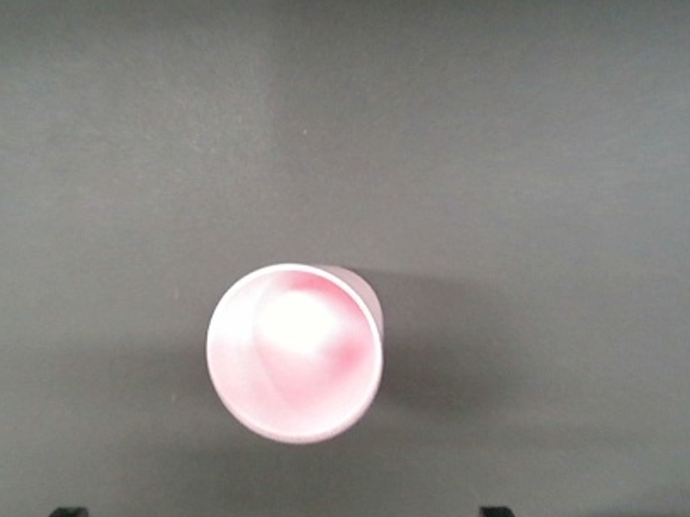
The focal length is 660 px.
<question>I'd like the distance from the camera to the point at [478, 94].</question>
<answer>approx. 0.334 m</answer>
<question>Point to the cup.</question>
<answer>[294, 352]</answer>
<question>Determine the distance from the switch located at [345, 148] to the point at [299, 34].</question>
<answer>not found</answer>
